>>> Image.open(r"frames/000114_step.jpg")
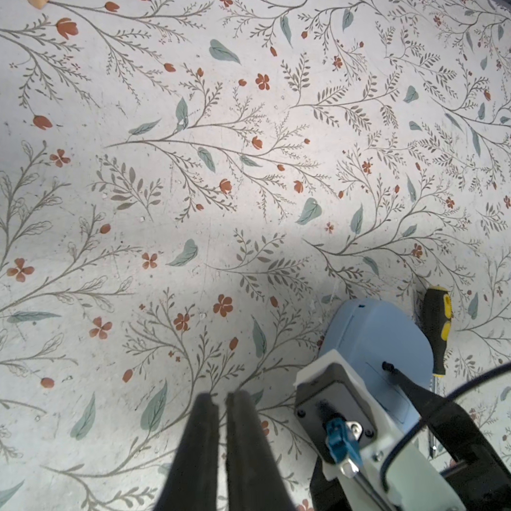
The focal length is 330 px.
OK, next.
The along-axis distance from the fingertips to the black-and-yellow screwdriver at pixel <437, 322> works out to 0.187 metres.
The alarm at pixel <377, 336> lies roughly 0.208 metres from the fingertips.
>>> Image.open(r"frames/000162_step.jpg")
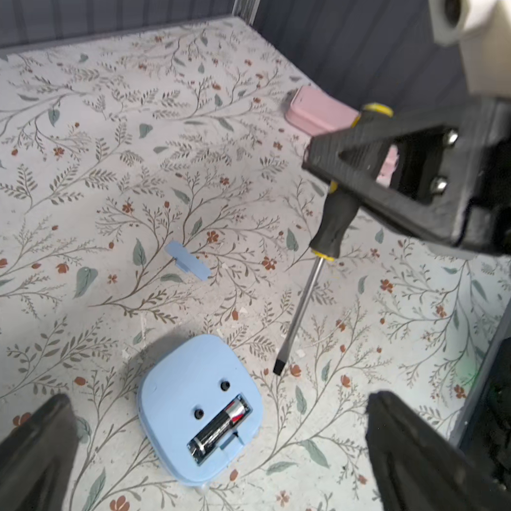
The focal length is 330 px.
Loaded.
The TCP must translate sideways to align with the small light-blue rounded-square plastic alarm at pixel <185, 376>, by 0.025 metres to the left.
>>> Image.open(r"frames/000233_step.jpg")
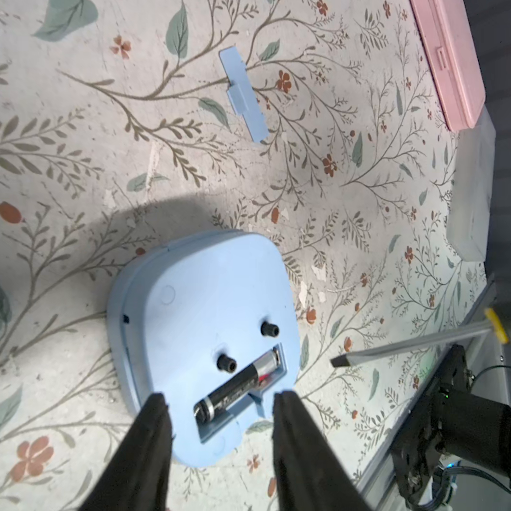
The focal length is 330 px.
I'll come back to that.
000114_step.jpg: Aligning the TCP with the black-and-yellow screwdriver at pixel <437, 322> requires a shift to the right.
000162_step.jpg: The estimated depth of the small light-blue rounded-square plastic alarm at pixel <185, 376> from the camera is 0.265 metres.
